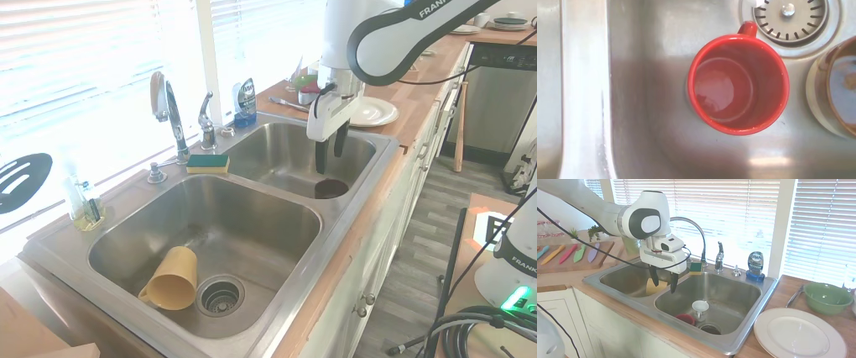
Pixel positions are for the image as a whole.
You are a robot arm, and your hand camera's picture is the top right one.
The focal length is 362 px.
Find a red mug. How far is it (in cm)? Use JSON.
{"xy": [738, 85], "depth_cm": 42.6}
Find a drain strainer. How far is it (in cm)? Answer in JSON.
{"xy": [789, 9], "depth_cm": 43.3}
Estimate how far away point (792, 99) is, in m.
0.430
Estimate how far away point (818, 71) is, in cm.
39.1
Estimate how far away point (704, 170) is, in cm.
42.3
